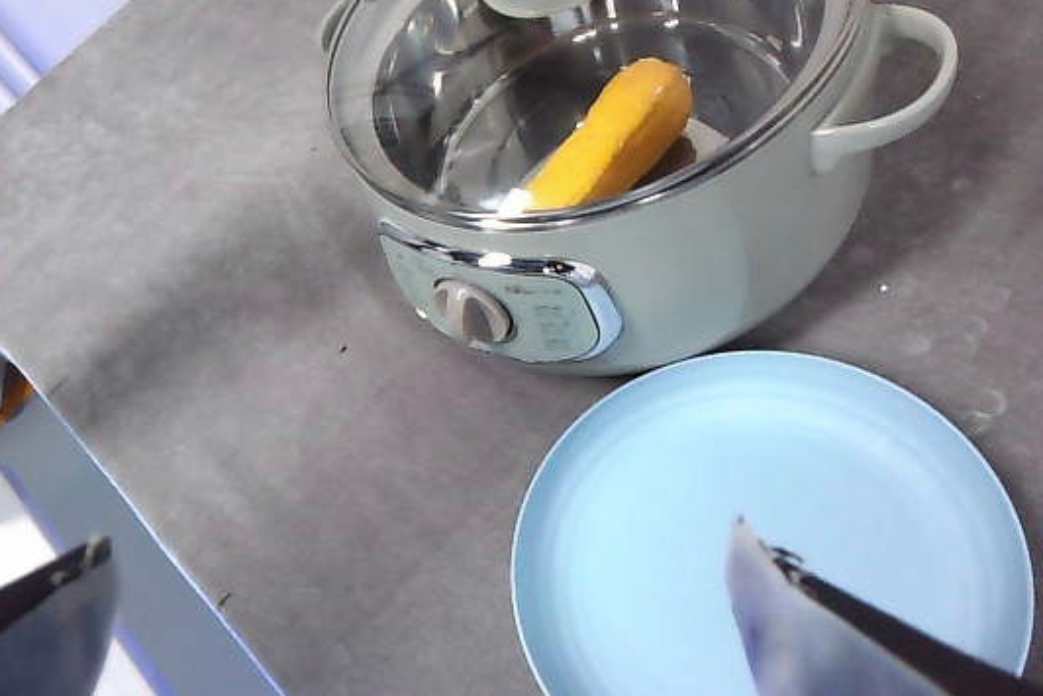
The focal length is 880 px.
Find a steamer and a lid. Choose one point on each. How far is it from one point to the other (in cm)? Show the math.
Steamer: at (712, 269), depth ≈ 37.0 cm
Lid: at (436, 79), depth ≈ 47.3 cm
Offset across the image ≈ 16.3 cm
Depth offset = 47.3 − 37.0 = 10.3 cm
Distance = √(offset across the image² + depth offset²) = √(16.3² + 10.3²) = 19.3 cm
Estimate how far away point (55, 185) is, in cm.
71.3
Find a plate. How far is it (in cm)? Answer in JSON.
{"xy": [671, 532], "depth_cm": 40.4}
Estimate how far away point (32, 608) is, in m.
0.10
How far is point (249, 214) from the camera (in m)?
0.62
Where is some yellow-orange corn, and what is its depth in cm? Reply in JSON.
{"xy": [616, 130], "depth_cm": 41.8}
